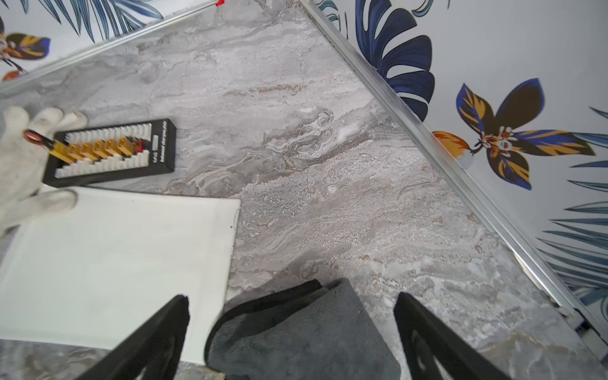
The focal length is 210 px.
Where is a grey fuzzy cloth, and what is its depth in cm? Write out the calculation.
Pixel: (302, 333)
Opposite edges: (212, 329), (376, 329)
Apparent span = 376 - 212 = 164 px
Real span ≈ 16.4 cm
Distance = focal length × real span / apparent span = 210 × 16.4 / 164 = 21.0 cm
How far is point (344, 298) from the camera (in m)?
0.215
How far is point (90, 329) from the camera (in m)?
0.218
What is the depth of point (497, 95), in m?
0.223
